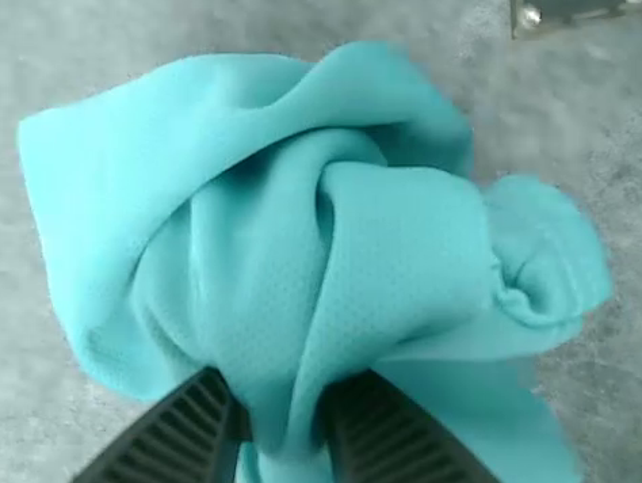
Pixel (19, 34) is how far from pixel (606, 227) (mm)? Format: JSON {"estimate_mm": 327}
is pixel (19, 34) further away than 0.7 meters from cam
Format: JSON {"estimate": false}
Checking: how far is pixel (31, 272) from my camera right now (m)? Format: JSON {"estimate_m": 0.352}
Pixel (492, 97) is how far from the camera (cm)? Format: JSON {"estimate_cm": 26.8}
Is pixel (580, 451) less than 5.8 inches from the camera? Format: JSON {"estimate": false}
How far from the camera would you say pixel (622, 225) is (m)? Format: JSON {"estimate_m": 0.251}
